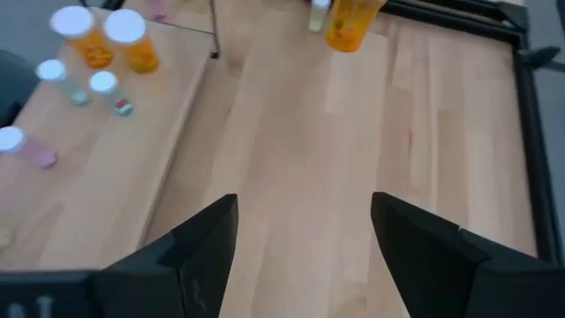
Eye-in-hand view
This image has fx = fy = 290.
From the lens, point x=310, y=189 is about 40.7 cm away.
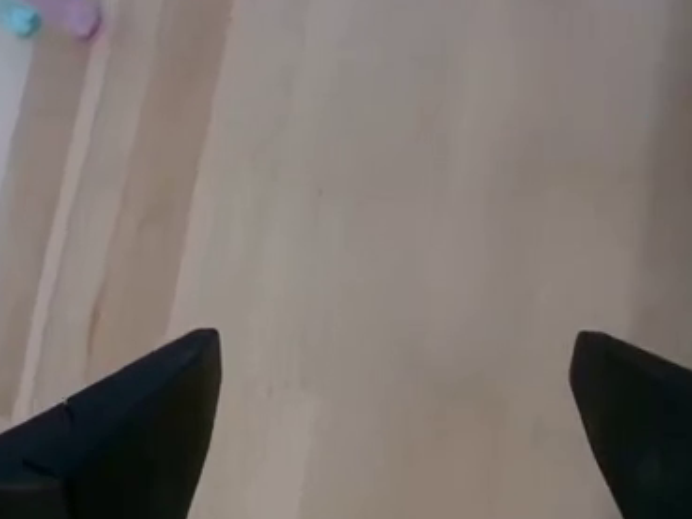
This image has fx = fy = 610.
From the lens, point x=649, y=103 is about 29.0 cm away.
